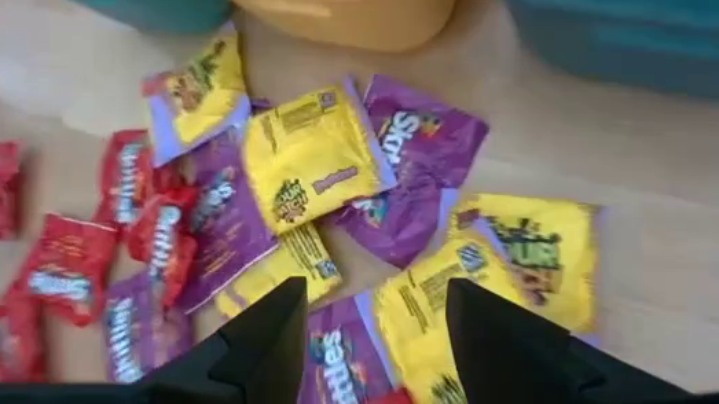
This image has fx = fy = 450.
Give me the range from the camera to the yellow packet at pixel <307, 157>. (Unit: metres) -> 0.244 m
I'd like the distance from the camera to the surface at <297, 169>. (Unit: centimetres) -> 24.3 cm
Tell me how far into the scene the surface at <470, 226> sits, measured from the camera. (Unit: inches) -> 8.4 in
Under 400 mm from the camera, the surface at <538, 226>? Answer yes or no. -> yes
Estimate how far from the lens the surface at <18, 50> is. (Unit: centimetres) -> 38.8 cm
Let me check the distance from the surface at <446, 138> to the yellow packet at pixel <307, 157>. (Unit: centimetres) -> 7.4 cm
